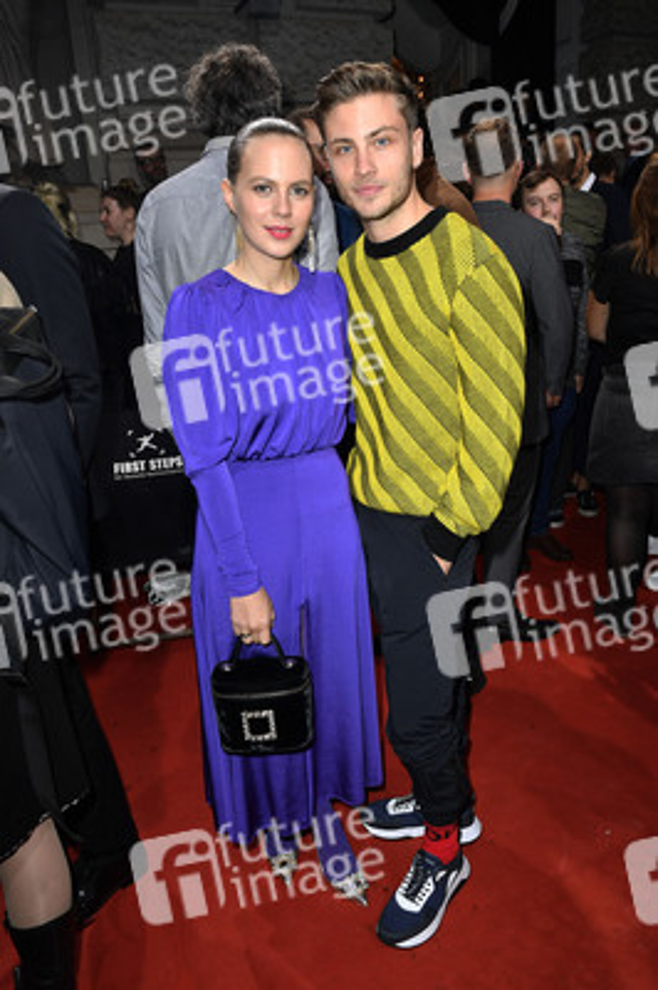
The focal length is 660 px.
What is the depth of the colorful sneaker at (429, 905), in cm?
161.8
